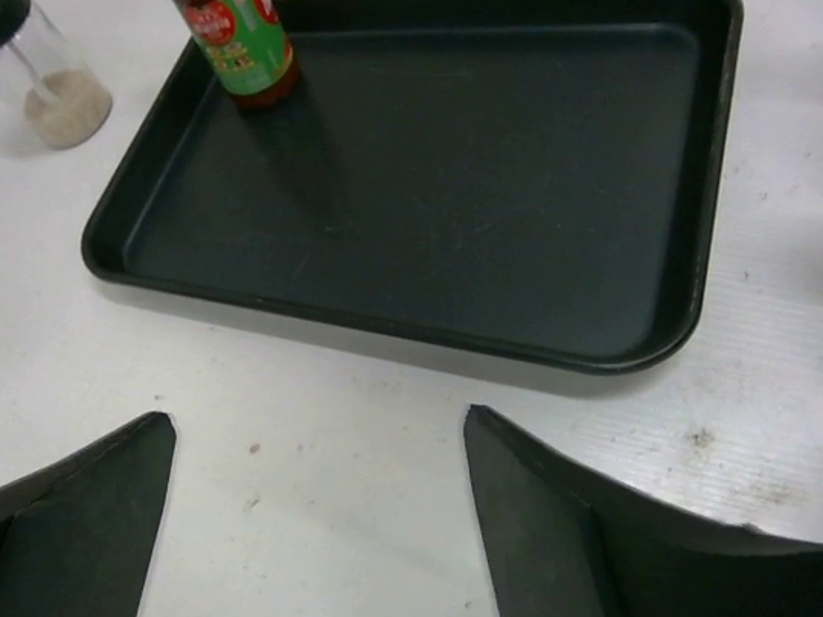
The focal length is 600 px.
How much left-right adjustment before the fingers are lined up with the red bottle (cm)? A rough figure will do. -> left 6cm
How far does the TCP still need to travel forward to reach the level of the tray at (x=485, y=172) (cm)? A rough figure will do. -> 20cm
The gripper needs to line up with the tray at (x=485, y=172); what side-to-side move does that take (cm)? A rough figure will do. -> right 9cm
Estimate the camera's range to the red bottle. [cm] A rough figure will do. -> 34cm
